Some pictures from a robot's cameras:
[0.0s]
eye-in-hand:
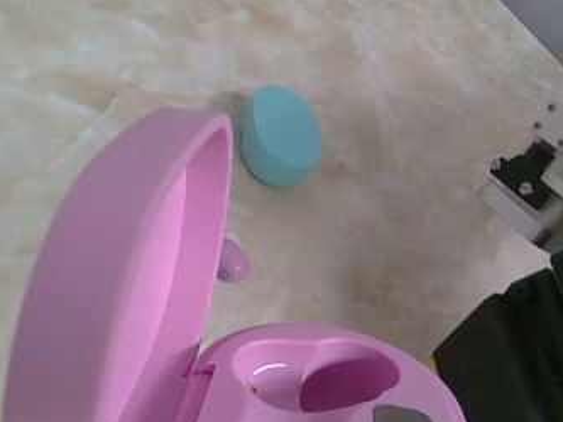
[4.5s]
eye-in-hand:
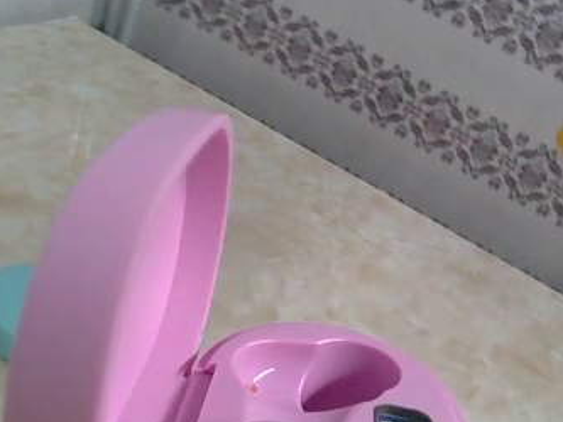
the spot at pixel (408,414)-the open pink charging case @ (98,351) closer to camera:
The open pink charging case @ (98,351)
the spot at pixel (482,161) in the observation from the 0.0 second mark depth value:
0.487 meters
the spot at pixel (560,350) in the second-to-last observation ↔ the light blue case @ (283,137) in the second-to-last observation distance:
0.187 meters
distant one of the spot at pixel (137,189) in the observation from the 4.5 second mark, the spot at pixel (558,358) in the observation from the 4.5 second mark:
The spot at pixel (558,358) in the observation from the 4.5 second mark
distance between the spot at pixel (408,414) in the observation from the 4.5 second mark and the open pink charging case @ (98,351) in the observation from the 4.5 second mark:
0.048 meters
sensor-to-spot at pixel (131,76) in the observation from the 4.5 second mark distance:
0.719 meters
